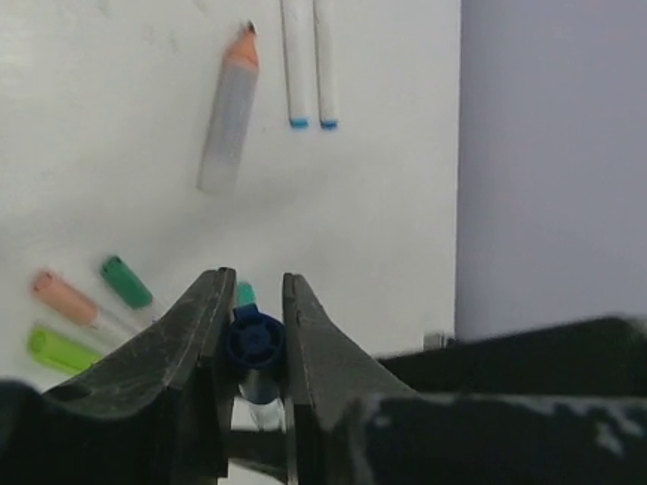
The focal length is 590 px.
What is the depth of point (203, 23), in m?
0.320
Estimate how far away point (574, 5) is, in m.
0.643
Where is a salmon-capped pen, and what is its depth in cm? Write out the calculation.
Location: (239, 70)
Edges: (213, 192), (251, 23)
Size in pixels = √((251 - 213)² + (192 - 23)²) = 173 px
Actual size ≈ 10.3 cm
Depth = focal length × actual size / size in pixels = 590 × 10.3 / 173 = 35.1 cm
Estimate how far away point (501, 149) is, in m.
0.729
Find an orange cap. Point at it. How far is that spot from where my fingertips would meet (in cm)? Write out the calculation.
Where the fingertips would meet: pixel (259, 282), depth ≈ 15.0 cm
Orange cap: pixel (51, 288), depth ≈ 25.1 cm
Ahead = object depth - fingertip depth = 25.1 - 15.0 = 10.1 cm
Right of the fingertips ≈ -9.3 cm
Down from the fingertips ≈ 1.4 cm
Total distance = √(ahead² + right² + down²) = √(10.1² + (-9.3)² + 1.4²) = 13.8 cm
